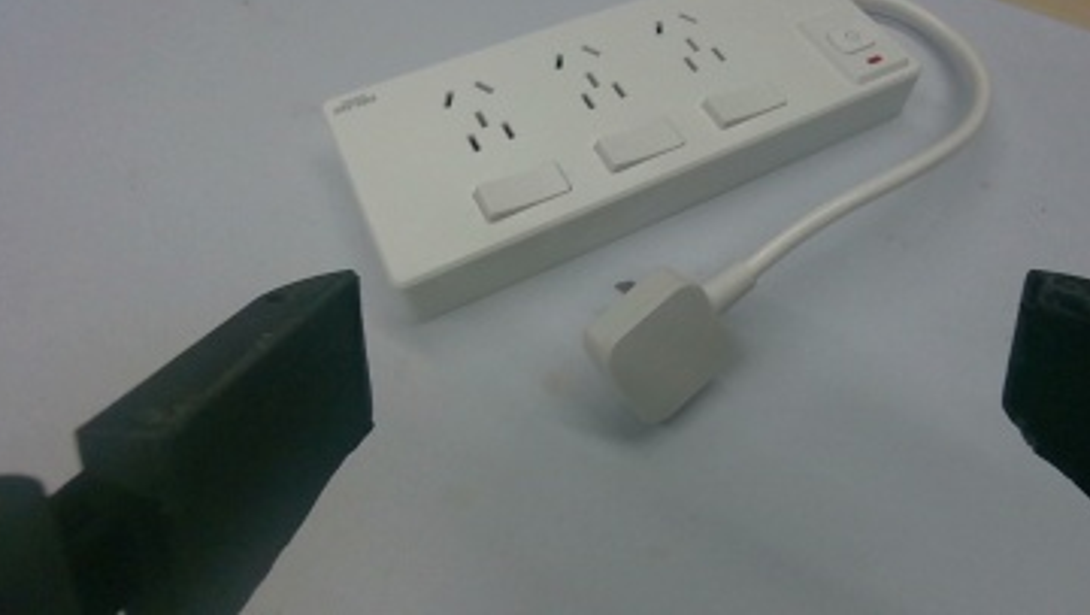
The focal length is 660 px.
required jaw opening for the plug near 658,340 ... 0.03 metres
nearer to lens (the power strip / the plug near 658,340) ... The plug
